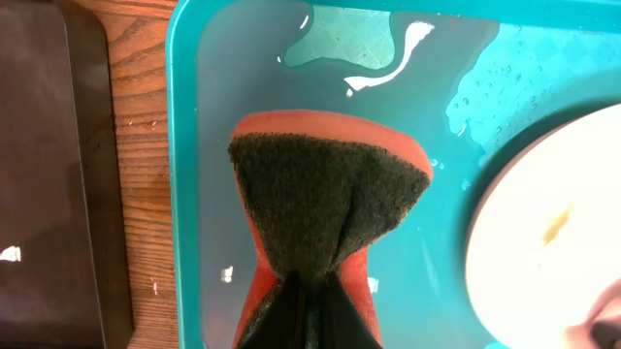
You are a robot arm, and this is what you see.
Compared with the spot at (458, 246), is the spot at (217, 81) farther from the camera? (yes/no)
no
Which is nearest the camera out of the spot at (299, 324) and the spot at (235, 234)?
the spot at (299, 324)
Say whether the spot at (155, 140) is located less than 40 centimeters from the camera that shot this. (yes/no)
yes
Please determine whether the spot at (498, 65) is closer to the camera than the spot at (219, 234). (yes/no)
yes
